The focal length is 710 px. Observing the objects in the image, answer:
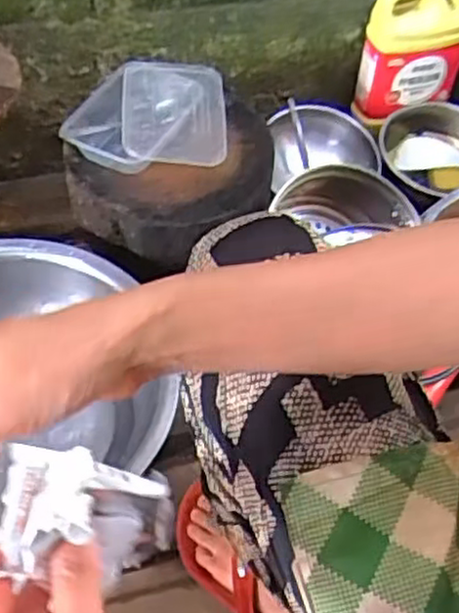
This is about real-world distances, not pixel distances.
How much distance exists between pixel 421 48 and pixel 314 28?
164 mm

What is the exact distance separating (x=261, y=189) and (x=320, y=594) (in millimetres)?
570

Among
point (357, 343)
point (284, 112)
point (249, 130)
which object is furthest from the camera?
point (284, 112)

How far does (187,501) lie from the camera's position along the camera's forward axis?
756 mm

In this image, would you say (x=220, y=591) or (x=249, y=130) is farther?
(x=249, y=130)

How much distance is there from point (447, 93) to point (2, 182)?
675mm

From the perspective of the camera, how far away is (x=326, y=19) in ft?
3.654

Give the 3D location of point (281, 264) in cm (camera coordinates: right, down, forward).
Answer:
(2.4, -1.9, 33.6)

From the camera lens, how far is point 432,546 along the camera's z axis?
0.378m

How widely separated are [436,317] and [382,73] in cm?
81.8

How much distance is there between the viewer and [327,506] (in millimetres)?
378

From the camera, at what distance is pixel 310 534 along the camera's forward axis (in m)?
0.376

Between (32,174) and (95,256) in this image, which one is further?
(32,174)

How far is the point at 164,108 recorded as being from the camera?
915mm

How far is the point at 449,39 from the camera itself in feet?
3.492

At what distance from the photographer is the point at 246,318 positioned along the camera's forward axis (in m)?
0.323

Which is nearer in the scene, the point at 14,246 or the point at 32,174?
the point at 14,246

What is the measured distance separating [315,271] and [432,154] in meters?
0.815

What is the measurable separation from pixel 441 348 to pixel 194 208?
1.687 feet

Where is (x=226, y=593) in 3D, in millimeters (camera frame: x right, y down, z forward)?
(-3, 290, 696)

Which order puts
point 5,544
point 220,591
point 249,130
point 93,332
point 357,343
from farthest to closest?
point 249,130 > point 220,591 > point 357,343 > point 93,332 > point 5,544

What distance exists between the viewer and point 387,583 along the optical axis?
1.189 feet

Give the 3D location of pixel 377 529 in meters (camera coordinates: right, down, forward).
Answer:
(0.081, 0.121, 0.378)
